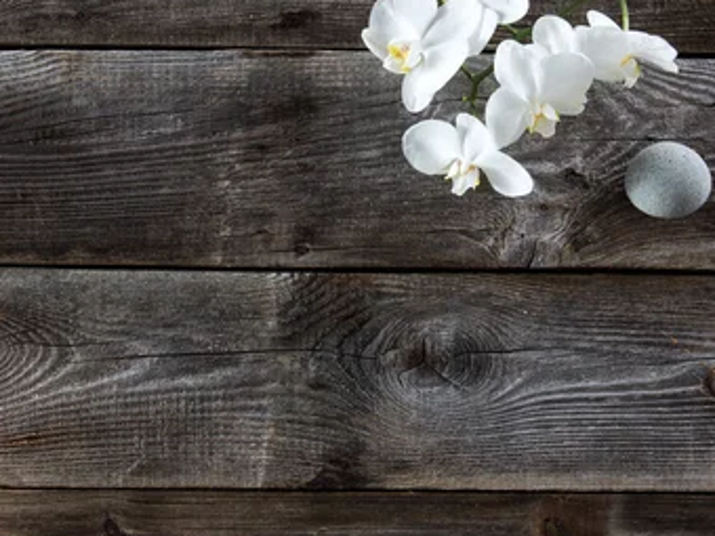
open gripper how much for the gray stone near [667, 179]?
=> 0.06 m
Please, the length of the white orchid flower near [463, 156]?
=> 0.09 m
